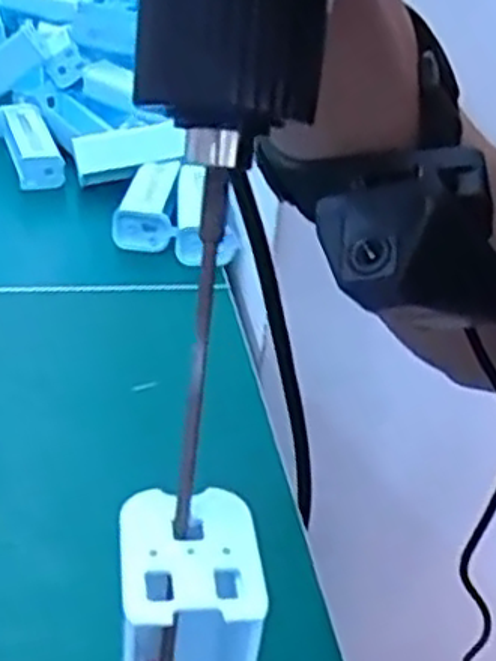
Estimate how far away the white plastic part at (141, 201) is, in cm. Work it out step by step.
Opposite edges: (147, 163), (148, 253)
True size ≈ 6.2 cm
Size in the image = √((148 − 147)² + (253 − 163)²) = 90 px
Focal length ≈ 910 px
Distance from the camera = focal length × true size ÷ size in the image = 910 × 6.2 ÷ 90 = 62.7 cm
